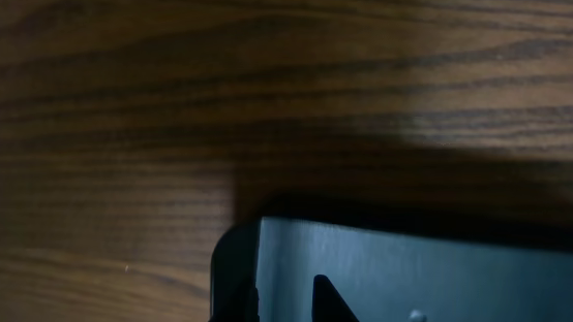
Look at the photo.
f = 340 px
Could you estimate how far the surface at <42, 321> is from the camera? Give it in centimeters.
18.6cm
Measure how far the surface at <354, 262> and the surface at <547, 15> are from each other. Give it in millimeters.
127mm
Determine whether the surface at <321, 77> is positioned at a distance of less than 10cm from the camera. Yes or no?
no
